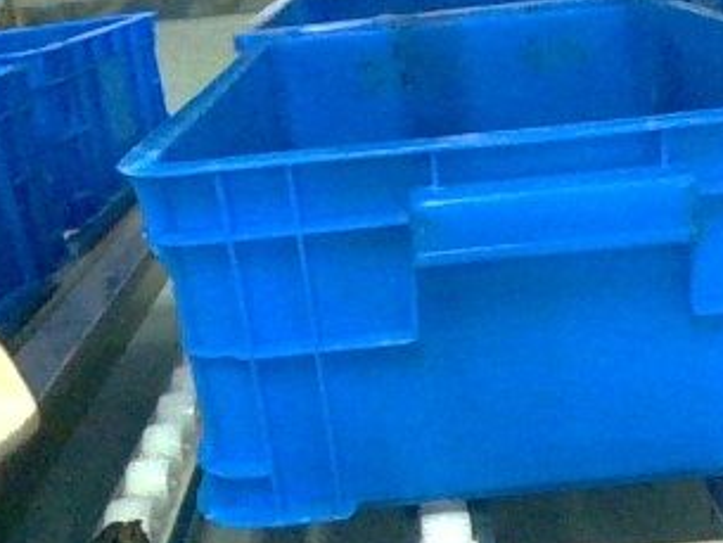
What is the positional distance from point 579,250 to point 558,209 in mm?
17

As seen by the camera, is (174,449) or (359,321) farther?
(174,449)

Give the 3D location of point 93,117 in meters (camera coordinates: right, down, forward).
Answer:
(-0.247, -0.142, 0.898)

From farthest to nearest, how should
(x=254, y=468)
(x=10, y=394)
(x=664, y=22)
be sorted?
(x=664, y=22)
(x=254, y=468)
(x=10, y=394)

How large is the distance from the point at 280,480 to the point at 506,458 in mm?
98

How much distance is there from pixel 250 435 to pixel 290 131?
0.441 m

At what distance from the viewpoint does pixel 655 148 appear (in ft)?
1.133

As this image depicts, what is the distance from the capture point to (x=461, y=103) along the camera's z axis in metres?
0.796

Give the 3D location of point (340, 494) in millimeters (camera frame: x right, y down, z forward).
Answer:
(-9, 98, 411)

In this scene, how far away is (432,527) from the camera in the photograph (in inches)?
16.29

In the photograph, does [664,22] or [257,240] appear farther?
[664,22]

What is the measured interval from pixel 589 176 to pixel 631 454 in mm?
133

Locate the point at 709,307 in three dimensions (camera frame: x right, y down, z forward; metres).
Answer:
(0.139, 0.014, 0.371)

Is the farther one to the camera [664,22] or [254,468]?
[664,22]

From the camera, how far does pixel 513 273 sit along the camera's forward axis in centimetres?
36.6

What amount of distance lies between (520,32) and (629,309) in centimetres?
45.3

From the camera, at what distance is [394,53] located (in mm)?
777

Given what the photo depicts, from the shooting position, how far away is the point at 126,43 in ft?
3.350

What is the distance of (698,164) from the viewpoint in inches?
13.71

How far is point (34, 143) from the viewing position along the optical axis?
2.460ft

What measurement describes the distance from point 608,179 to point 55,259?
22.34 inches

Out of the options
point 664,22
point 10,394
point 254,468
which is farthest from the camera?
point 664,22

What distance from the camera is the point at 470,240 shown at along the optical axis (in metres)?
0.342
